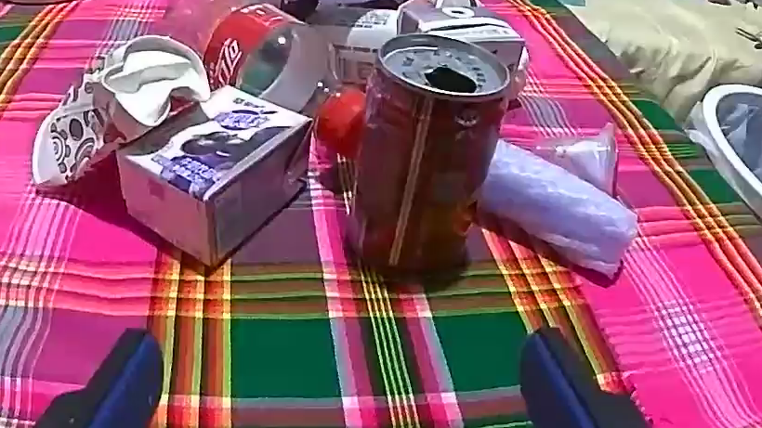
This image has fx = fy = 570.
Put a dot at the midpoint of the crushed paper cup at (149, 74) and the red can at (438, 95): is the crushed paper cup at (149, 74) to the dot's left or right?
left
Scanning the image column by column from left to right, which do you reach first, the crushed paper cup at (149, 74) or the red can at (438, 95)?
the crushed paper cup
